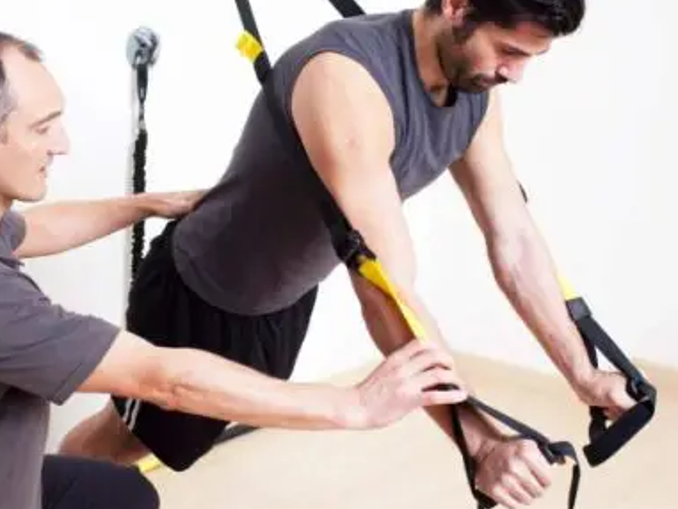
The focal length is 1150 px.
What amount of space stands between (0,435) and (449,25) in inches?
31.1

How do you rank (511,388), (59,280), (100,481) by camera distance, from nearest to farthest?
(100,481), (59,280), (511,388)

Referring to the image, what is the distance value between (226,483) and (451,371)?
1.39 metres

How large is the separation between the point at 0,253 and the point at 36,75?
0.22m

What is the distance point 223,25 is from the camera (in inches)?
105

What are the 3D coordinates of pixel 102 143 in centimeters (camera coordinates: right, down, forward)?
(-50, -24, 241)

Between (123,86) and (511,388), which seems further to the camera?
(511,388)

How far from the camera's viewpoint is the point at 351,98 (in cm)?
152

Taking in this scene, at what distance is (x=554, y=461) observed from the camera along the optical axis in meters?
1.41

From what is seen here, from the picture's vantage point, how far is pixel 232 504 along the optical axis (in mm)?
2507

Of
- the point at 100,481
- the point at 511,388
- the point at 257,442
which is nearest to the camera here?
the point at 100,481

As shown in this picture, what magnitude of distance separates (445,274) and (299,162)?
2.01 metres

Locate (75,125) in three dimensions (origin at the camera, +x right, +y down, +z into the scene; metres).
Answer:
(-0.54, -0.27, 2.34)

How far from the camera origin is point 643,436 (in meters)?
2.96

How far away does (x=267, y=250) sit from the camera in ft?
5.91

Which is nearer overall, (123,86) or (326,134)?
(326,134)

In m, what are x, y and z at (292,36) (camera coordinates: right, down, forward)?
(-0.12, -0.55, 2.92)

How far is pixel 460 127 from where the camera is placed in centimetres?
171

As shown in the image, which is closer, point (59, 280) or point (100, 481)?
point (100, 481)

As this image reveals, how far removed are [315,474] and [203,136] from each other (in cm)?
84

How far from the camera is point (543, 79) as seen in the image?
324 cm

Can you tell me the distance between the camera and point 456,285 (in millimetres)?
3500

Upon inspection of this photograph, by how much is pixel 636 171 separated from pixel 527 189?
1.01 ft
